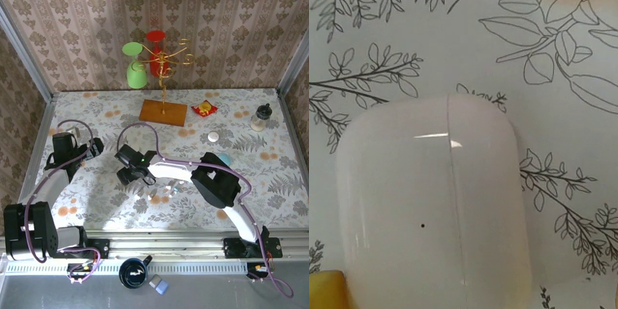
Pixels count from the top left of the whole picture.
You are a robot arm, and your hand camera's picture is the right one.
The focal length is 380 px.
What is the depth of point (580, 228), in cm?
10.2
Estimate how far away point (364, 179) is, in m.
0.09
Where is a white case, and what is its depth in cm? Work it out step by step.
Location: (428, 211)
Endpoints: (341, 231), (524, 211)
Size in the image = √((524 − 341)² + (231 − 211)²) = 184 px
Physical size ≈ 4.6 cm
Distance from the camera = focal length × physical size ÷ size in the image = 380 × 4.6 ÷ 184 = 9.5 cm
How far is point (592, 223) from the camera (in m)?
0.10
